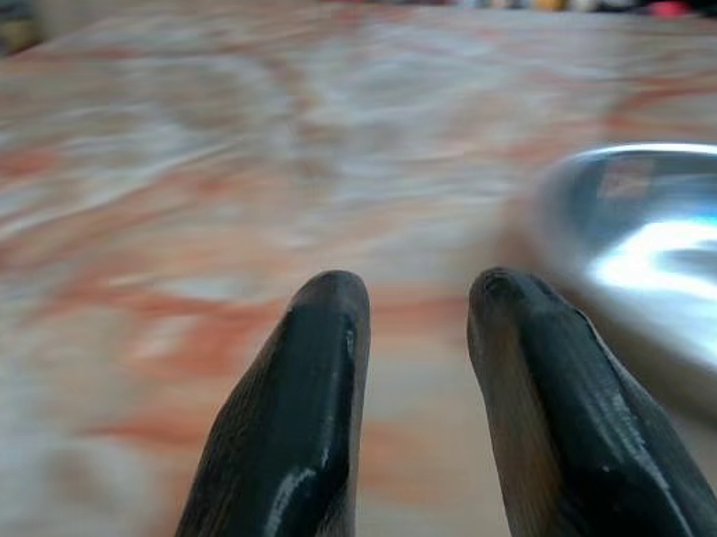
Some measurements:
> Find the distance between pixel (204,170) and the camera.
35.8cm
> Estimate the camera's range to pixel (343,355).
7.0cm
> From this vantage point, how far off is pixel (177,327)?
23.2cm
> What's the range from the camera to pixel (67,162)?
36.9cm
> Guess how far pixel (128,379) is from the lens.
20.8cm
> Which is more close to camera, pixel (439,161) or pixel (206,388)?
Pixel (206,388)
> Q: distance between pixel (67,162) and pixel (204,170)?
9.3cm
